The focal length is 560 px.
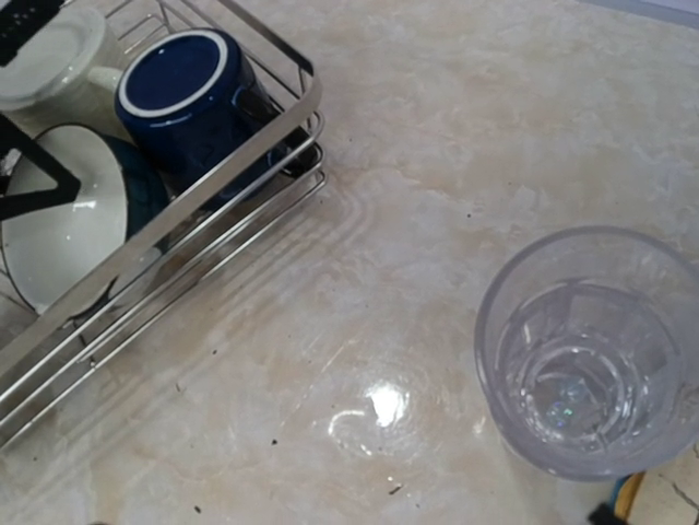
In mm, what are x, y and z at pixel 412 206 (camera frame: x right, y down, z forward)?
(45, -37, 364)

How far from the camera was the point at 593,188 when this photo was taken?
34.2 centimetres

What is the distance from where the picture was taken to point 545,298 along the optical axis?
0.221 m

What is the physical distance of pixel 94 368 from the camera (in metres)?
0.360

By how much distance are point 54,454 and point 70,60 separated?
0.867 feet

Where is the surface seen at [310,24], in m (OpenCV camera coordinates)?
(-0.029, -0.208, 0.463)

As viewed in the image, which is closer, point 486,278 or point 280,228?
point 486,278

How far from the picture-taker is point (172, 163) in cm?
31.3

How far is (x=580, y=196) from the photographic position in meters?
0.341

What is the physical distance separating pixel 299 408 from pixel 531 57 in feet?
1.001

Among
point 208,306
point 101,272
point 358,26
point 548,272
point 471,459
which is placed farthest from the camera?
point 358,26

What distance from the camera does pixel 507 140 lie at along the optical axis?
371 millimetres

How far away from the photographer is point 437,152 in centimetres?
37.8

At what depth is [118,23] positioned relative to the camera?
0.531 m

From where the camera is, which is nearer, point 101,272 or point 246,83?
point 101,272

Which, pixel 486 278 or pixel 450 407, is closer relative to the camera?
pixel 450 407

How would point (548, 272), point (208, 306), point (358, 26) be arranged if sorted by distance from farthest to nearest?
point (358, 26), point (208, 306), point (548, 272)

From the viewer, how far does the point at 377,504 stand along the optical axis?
28.8cm

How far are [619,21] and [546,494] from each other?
358 mm

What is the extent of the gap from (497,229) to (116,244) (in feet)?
0.749

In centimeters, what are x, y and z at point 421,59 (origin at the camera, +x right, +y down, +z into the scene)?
(6.0, -15.9, 41.9)

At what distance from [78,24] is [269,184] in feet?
0.601

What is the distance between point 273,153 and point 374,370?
0.139 metres
